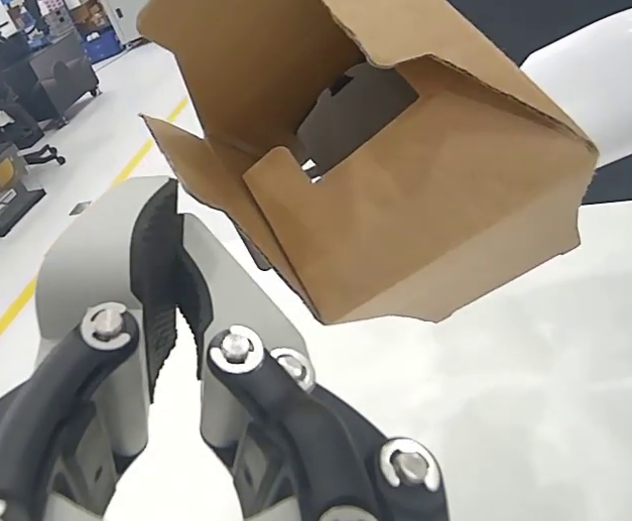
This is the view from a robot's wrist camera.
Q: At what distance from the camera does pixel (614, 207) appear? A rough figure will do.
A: 64 centimeters
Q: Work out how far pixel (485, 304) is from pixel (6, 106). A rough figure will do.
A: 347 centimeters
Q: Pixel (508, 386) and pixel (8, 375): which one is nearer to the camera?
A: pixel (508, 386)
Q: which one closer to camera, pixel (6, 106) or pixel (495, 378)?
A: pixel (495, 378)
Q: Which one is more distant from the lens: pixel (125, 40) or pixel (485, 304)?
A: pixel (125, 40)
